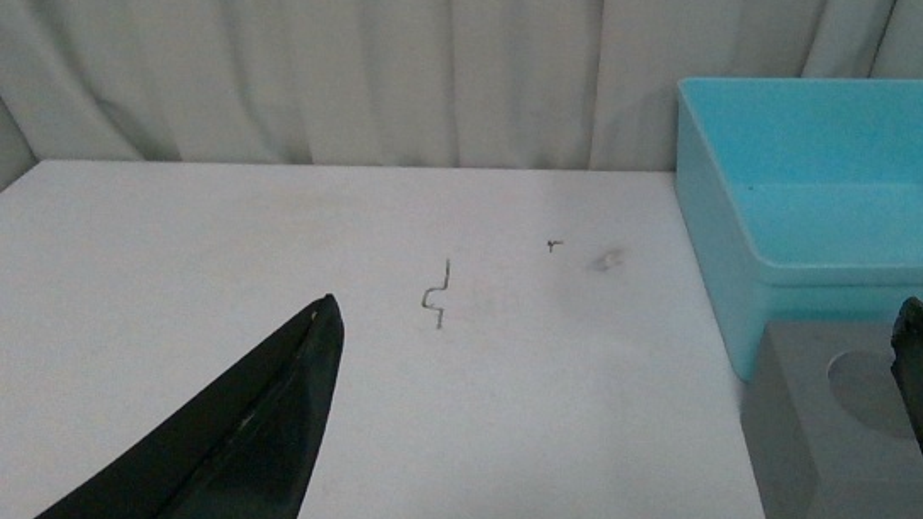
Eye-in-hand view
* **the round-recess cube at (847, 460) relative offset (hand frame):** right 11.9 centimetres, down 17.9 centimetres and forward 10.4 centimetres
